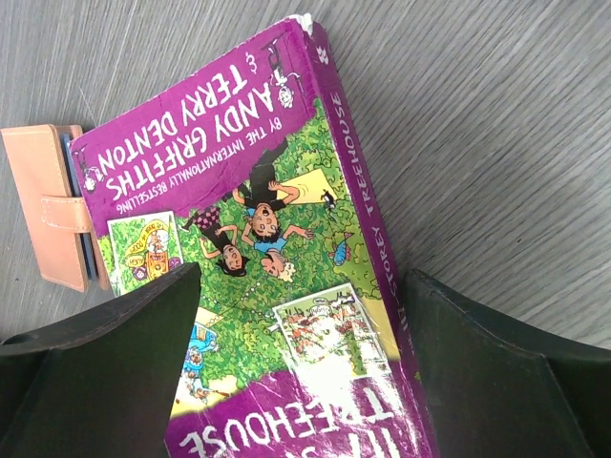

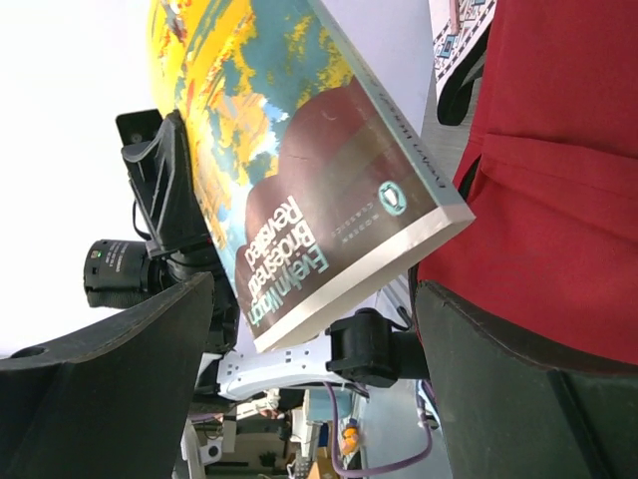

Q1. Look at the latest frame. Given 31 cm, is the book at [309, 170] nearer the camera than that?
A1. yes

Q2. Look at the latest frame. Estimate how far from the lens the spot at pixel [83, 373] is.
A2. 6.9 cm

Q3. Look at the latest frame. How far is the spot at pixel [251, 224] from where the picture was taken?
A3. 16.4 cm

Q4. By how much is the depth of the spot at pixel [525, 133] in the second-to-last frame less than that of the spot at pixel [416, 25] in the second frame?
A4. 57.4 cm

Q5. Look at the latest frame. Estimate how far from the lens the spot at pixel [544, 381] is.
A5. 6.5 cm

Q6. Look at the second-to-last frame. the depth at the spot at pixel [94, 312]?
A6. 9.3 cm

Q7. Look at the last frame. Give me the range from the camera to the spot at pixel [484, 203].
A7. 41.0 cm

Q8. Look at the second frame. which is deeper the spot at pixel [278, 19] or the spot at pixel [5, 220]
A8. the spot at pixel [5, 220]

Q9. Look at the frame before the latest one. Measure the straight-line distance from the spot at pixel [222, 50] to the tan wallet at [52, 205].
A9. 14.7 cm

